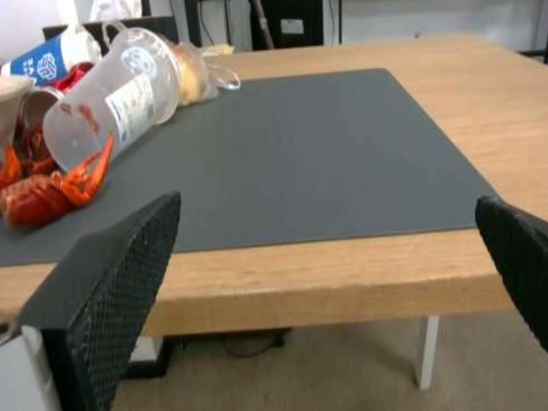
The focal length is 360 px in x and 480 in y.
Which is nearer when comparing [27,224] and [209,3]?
[27,224]

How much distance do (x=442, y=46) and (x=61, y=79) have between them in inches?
23.55

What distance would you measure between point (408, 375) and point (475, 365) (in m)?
0.198

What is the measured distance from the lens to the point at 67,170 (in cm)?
33.5

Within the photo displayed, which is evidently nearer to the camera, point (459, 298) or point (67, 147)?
point (459, 298)

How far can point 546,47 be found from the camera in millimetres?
2469

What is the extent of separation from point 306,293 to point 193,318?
0.060m

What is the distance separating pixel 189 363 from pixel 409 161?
1041 millimetres

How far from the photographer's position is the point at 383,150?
0.299 metres

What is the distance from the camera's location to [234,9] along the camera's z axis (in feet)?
6.571

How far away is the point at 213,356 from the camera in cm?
117.3

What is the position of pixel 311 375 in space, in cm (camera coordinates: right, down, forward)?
(11.3, 38.0, 108.2)

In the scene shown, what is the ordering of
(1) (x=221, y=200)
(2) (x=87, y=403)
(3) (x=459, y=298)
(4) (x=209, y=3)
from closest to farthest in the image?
(2) (x=87, y=403) → (3) (x=459, y=298) → (1) (x=221, y=200) → (4) (x=209, y=3)

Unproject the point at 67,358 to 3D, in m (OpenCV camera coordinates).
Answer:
(-0.035, 0.019, 0.064)

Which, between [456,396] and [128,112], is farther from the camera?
[456,396]

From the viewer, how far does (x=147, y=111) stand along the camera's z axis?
374 millimetres

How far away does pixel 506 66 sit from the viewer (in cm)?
48.5

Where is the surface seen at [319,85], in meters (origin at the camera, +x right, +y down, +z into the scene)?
(0.064, -0.125, 0.490)

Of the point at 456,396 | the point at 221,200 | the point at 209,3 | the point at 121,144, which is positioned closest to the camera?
the point at 221,200

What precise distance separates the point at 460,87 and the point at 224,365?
95.2cm

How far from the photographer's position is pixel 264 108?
0.438 m

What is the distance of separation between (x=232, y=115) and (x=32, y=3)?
0.580 m

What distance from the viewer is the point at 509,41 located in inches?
105.38
